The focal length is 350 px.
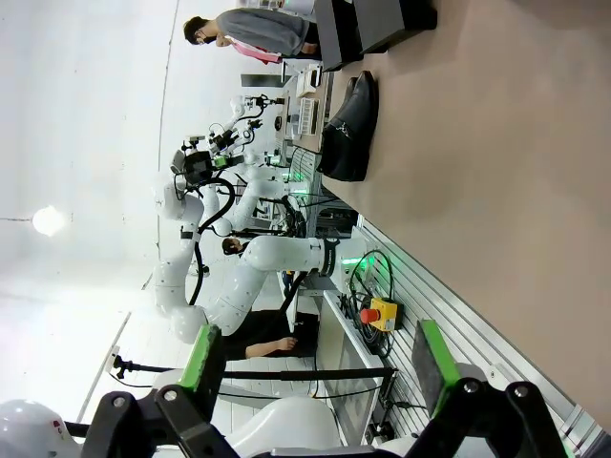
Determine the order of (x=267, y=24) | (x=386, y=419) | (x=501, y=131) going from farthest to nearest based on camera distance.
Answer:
(x=267, y=24) > (x=386, y=419) > (x=501, y=131)

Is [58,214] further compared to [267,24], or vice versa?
[58,214]

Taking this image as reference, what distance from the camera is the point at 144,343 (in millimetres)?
3138

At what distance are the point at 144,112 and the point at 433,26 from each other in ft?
16.154

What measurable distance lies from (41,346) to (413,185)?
12.515 ft

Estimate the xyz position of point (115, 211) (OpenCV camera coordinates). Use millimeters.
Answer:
(-2852, -366, 4635)

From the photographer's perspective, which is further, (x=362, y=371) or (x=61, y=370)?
(x=61, y=370)

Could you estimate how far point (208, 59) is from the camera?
14.713ft

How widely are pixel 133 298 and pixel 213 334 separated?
431.4 centimetres

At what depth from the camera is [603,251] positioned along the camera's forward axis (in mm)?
217

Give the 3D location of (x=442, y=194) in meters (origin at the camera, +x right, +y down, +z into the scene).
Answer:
(0.205, -0.063, 0.491)

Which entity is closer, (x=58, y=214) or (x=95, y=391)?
(x=95, y=391)

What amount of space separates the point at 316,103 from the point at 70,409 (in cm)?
306.5

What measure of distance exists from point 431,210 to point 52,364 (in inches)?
139.77

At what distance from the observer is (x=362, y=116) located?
75.4cm

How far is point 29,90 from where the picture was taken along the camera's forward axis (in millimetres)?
3784

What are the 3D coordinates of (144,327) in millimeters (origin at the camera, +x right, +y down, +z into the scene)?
(-1745, 994, 3363)

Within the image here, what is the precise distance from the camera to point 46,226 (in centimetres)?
434.6

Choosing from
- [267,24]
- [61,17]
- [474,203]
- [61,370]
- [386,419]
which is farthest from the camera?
[61,17]

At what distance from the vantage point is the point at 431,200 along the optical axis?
1.714 ft

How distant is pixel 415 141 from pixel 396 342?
0.545m

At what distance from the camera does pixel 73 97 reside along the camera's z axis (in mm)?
4061

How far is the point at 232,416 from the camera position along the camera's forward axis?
87.55 inches
